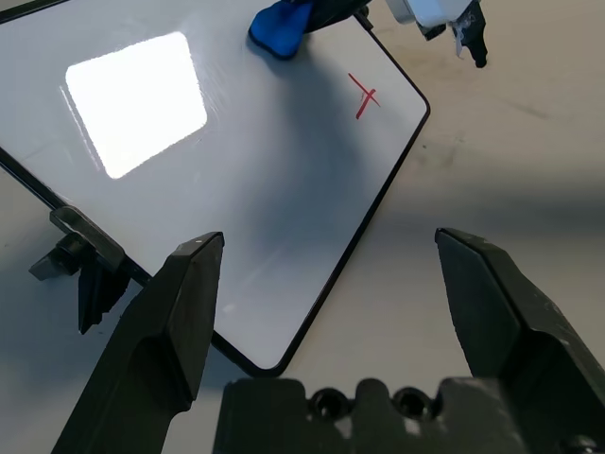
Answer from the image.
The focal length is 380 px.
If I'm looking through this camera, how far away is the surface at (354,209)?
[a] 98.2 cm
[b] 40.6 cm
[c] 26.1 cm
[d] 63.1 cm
[c] 26.1 cm
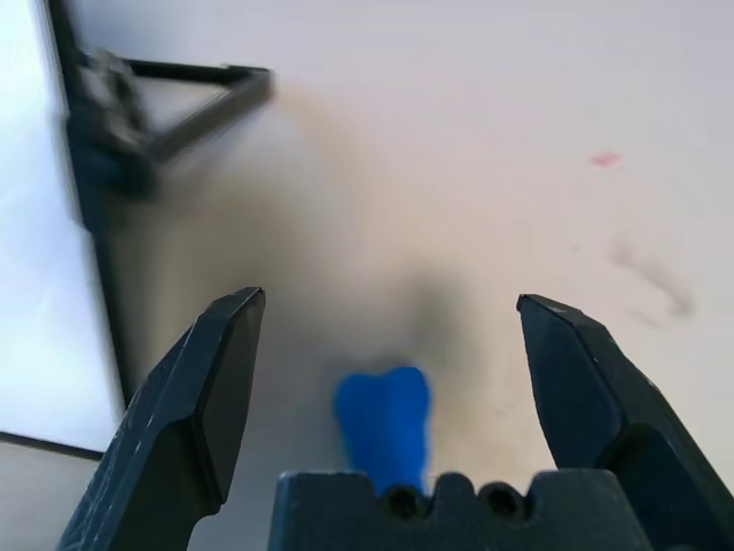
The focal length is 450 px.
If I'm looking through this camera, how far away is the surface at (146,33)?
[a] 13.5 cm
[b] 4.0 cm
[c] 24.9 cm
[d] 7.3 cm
[a] 13.5 cm
